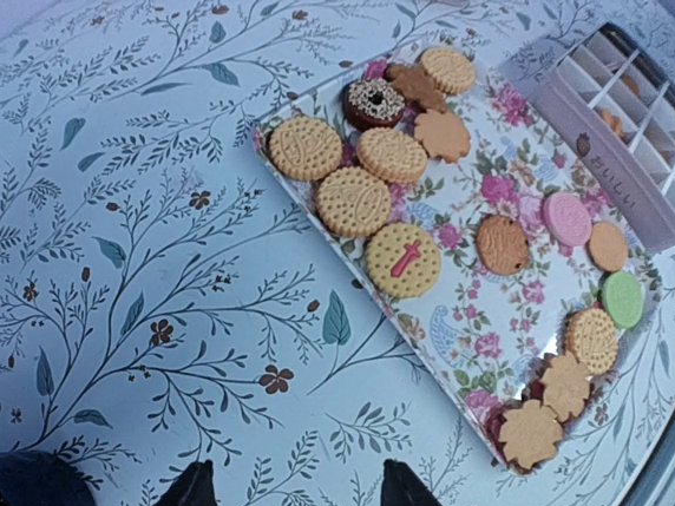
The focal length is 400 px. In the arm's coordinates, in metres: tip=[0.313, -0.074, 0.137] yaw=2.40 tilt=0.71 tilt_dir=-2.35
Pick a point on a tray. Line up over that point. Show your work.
Tray: pixel (490, 319)
Spot straight below the gripper: (292, 426)
Offset right in the image: about 0.128 m
Offset up in the image: about 0.062 m
Image right, in the arm's axes = (cos(yaw), sin(yaw)) = (cos(2.40), sin(2.40)) = (-0.737, 0.675)
Image up, in the arm's axes = (-sin(yaw), cos(yaw)) = (-0.675, -0.737)
Move = offset right * image right + offset up * image up = 0.128 * (-0.737, 0.675) + 0.062 * (-0.675, -0.737) = (-0.136, 0.041) m
New position = tip + move = (0.313, -0.074) + (-0.136, 0.041) = (0.177, -0.033) m
Length of the move = sqrt((-0.136)^2 + 0.041^2) = 0.142 m
Lined up already (within 0.02 m)? 0.142 >= 0.02, so no
